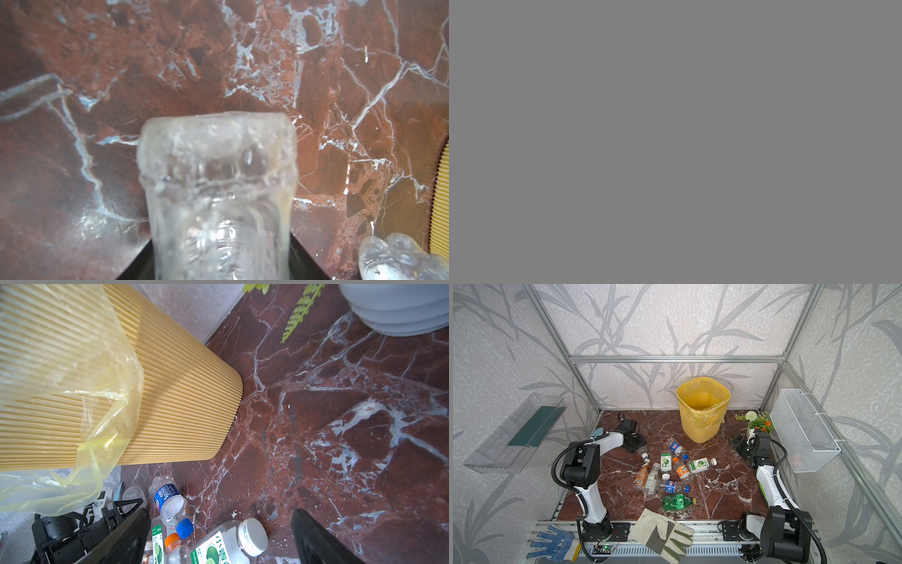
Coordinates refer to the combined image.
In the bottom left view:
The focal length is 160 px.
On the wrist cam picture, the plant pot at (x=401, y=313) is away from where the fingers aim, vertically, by 106 millimeters up.
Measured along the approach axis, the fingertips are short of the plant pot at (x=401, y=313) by 87 millimeters.
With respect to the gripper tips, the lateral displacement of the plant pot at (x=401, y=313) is 147 millimeters right.
